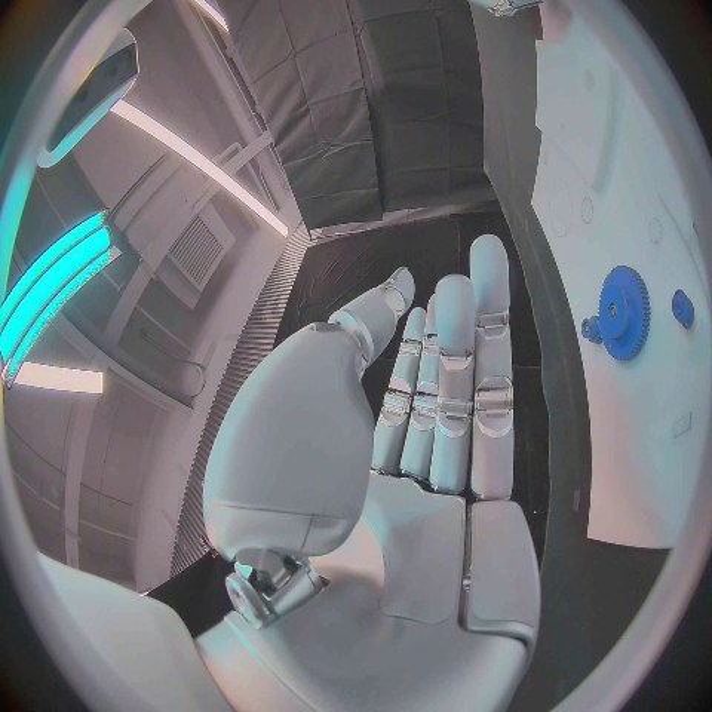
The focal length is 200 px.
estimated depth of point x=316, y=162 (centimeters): 100.7
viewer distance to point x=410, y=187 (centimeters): 106.7
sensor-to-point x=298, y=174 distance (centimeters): 107.4
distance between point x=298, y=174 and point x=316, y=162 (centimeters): 14.8
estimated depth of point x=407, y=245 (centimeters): 104.5
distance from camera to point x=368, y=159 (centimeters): 95.8
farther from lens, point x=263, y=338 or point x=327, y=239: point x=327, y=239
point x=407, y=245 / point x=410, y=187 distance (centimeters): 35.2
